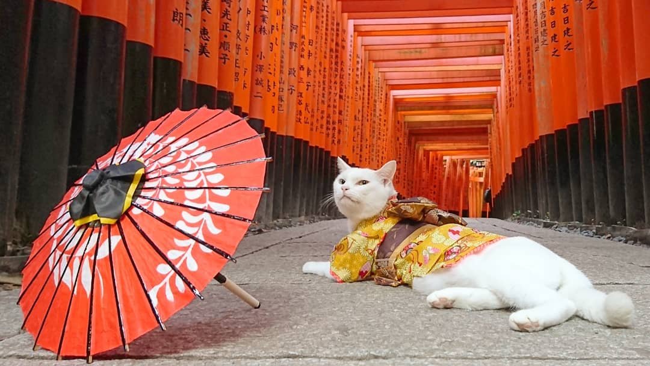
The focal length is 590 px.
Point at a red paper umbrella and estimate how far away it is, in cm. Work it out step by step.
Pixel: (143, 233)
Opposite edges: (35, 346), (248, 125)
Size in the image = √((248 − 35)² + (346 − 125)²) = 307 px
Physical size ≈ 39.5 cm
Distance from the camera = focal length × physical size ÷ size in the image = 590 × 39.5 ÷ 307 = 75.9 cm
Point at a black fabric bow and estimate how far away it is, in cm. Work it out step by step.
Pixel: (106, 193)
Opposite edges: (74, 220), (142, 163)
Size in the image = √((142 − 74)² + (220 − 163)²) = 89 px
Physical size ≈ 11.5 cm
Distance from the camera = focal length × physical size ÷ size in the image = 590 × 11.5 ÷ 89 = 76.2 cm
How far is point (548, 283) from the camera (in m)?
0.932
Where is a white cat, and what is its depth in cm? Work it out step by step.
Pixel: (487, 269)
Opposite edges: (336, 202), (630, 324)
Size in the image = √((630 − 336)² + (324 − 202)²) = 318 px
Physical size ≈ 52.4 cm
Distance from the camera = focal length × physical size ÷ size in the image = 590 × 52.4 ÷ 318 = 97.2 cm
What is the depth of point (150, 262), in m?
0.741
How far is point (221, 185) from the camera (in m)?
0.791
